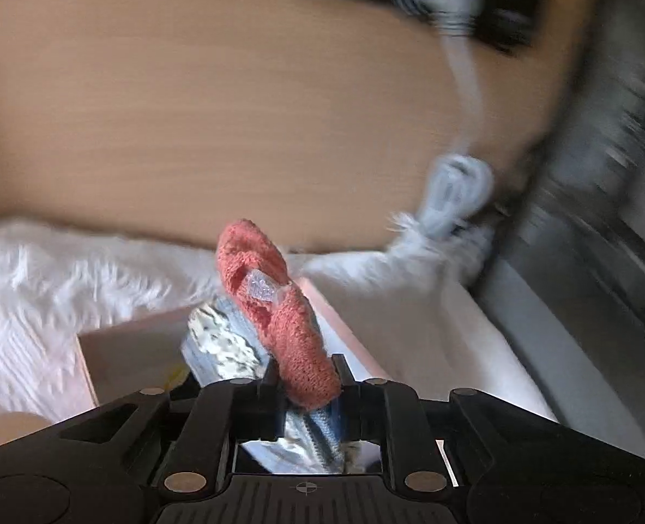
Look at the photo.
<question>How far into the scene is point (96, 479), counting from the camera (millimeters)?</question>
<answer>54</answer>
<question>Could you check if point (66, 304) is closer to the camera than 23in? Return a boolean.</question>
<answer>true</answer>
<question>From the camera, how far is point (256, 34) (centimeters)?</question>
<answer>25.0</answer>
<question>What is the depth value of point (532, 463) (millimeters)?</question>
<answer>62</answer>
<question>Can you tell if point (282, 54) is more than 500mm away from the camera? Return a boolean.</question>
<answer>false</answer>
